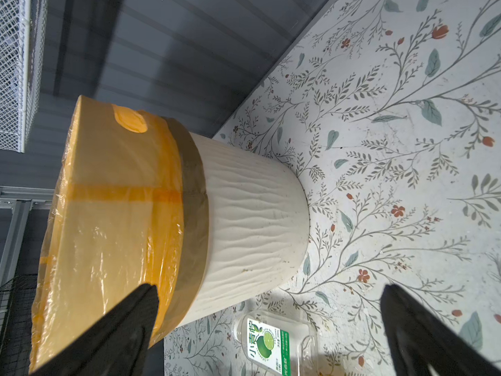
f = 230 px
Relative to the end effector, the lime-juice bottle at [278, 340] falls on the right.
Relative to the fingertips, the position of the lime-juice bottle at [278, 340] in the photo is lower.
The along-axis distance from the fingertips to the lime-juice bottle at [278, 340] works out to 128 mm.
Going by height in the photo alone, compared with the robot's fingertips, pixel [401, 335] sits lower.
